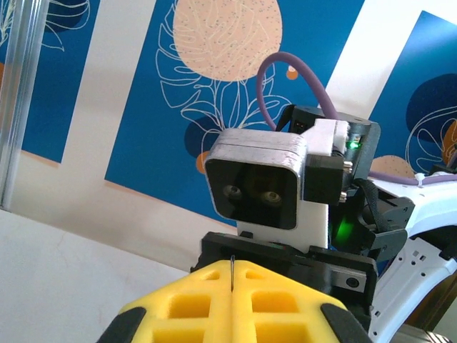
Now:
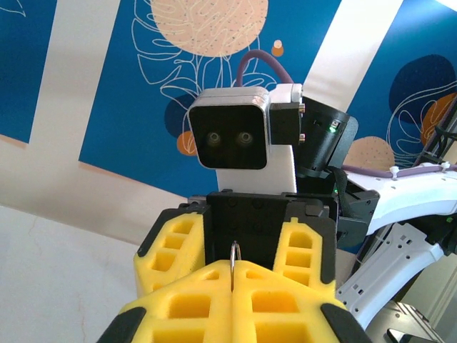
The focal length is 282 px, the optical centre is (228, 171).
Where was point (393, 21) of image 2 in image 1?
[405, 44]
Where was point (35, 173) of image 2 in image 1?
[65, 191]
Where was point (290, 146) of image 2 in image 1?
moved
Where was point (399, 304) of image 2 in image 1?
[430, 333]
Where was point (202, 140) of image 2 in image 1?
moved
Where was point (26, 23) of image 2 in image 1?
[64, 57]
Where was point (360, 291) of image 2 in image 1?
[376, 313]
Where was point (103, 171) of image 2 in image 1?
[126, 189]
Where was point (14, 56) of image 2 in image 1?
[53, 86]
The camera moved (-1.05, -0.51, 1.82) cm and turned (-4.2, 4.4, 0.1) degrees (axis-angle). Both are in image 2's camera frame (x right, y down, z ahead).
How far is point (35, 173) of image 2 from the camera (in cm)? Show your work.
In image 1: (65, 191)
Lens distortion: small
Corrected for the turn = (65, 191) rotated by (4.2, -4.4, -0.1) degrees = (35, 171)
Parallax in y = 171 - 173 = -2 px, too small to triangulate
Depth ≈ 65.0 cm
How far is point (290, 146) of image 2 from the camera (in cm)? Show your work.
In image 1: it moved, so can't triangulate
Depth ≈ 15.9 cm
